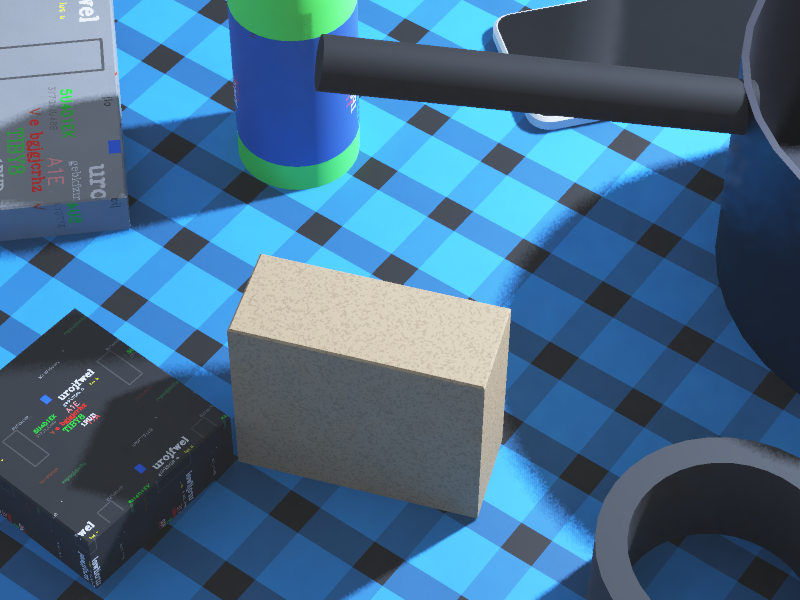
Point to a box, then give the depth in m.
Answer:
(100, 446), 0.837 m

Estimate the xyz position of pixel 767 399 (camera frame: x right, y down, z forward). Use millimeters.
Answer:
(151, 41, 893)

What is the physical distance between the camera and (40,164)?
3.103 ft

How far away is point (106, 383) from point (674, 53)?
0.32 metres

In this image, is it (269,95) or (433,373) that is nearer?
(433,373)

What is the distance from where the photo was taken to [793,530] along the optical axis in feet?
2.71

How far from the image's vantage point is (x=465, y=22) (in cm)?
103.5

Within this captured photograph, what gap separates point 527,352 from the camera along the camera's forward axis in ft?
2.98

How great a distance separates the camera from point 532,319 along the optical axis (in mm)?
919

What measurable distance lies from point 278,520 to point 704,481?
167 mm

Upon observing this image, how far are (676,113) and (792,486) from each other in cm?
15.0

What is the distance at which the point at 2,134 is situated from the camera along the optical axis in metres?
0.96

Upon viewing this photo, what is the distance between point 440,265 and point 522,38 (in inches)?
5.47

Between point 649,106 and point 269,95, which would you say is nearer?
point 649,106

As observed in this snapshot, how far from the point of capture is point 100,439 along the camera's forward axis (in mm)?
840

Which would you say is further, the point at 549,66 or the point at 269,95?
the point at 269,95

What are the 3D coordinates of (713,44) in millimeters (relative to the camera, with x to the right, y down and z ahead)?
(146, -119, 1015)

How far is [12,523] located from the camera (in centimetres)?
85.1
